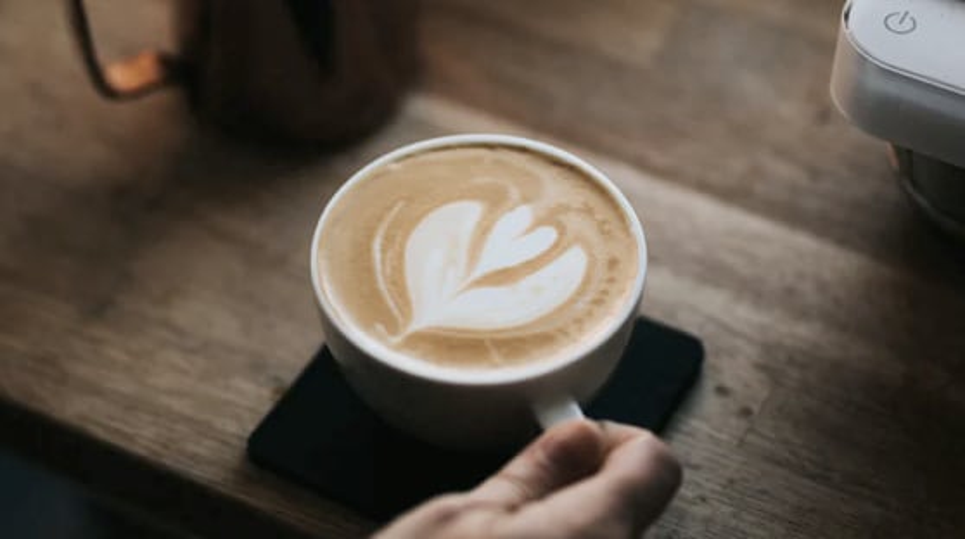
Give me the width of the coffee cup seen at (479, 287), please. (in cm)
about 10 centimeters
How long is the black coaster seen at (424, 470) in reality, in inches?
about 6 inches
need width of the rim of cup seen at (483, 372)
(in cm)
about 9 centimeters
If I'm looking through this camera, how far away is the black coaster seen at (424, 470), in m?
about 0.57 meters
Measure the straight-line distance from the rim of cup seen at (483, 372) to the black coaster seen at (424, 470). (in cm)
about 6 centimeters
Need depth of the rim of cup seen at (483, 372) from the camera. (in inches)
about 21 inches
